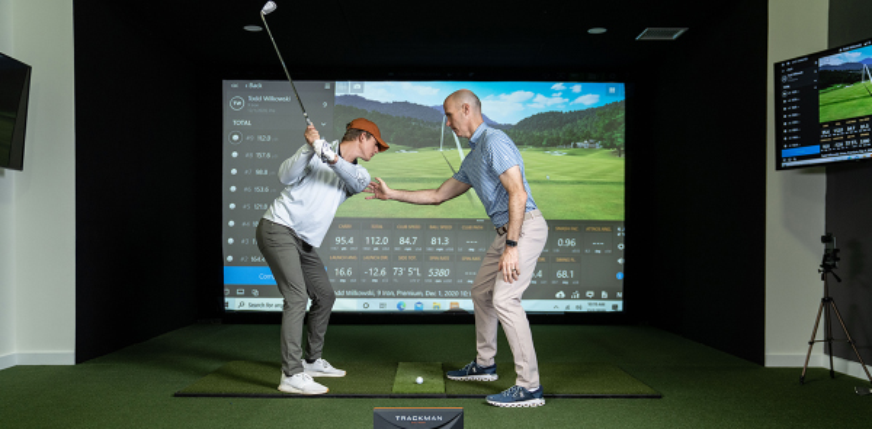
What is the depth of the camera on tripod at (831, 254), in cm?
333.1
